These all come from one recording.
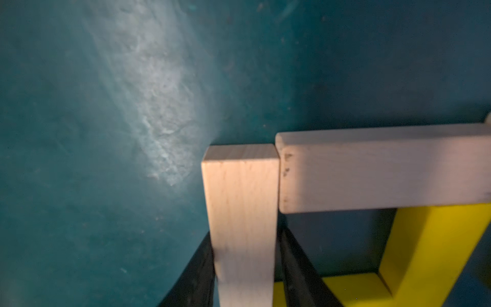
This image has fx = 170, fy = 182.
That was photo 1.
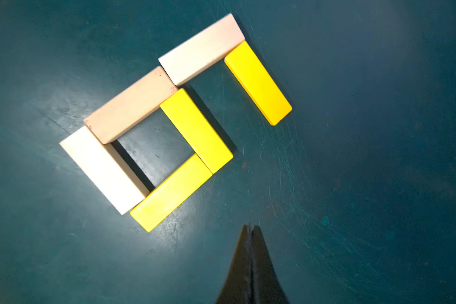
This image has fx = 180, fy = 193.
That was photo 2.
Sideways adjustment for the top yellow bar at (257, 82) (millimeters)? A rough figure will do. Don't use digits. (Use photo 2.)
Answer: right by thirteen millimetres
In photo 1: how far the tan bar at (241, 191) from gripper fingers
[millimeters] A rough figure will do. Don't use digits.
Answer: forty-four millimetres
